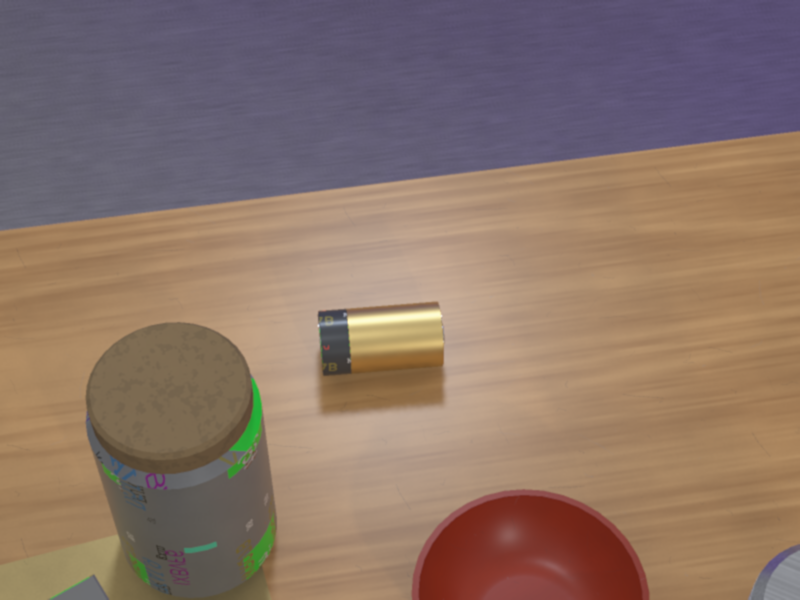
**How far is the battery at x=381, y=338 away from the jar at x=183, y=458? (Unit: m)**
0.172 meters

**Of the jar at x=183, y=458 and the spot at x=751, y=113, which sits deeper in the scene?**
the spot at x=751, y=113

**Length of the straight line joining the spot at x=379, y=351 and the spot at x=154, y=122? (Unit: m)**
1.414 meters

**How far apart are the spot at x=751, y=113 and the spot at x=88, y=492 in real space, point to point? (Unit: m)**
1.562 meters

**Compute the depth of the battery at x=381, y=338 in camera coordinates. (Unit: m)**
0.734 meters

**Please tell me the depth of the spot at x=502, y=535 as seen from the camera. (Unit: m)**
0.687 meters

